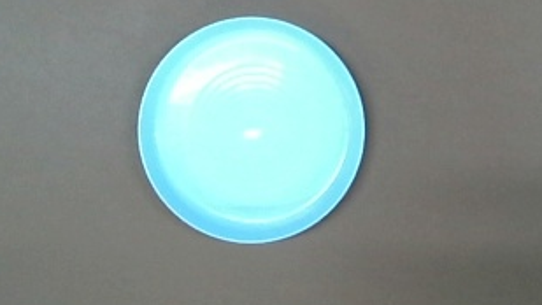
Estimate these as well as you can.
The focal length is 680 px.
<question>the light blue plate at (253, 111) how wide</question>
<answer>7.2 in</answer>
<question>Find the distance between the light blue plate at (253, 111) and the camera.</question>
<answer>22.5 in</answer>
